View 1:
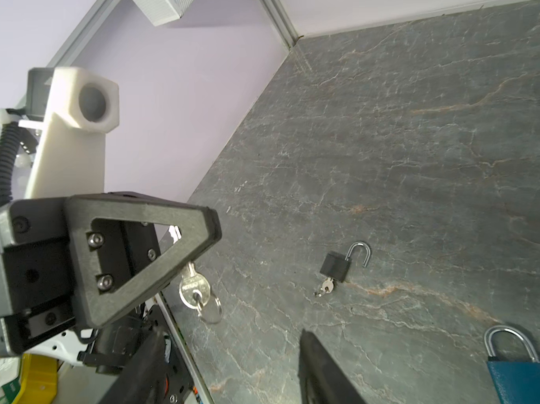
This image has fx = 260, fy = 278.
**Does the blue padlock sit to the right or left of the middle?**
right

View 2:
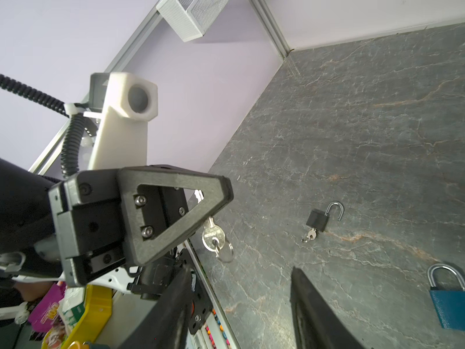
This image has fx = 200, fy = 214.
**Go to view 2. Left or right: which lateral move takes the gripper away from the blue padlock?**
left

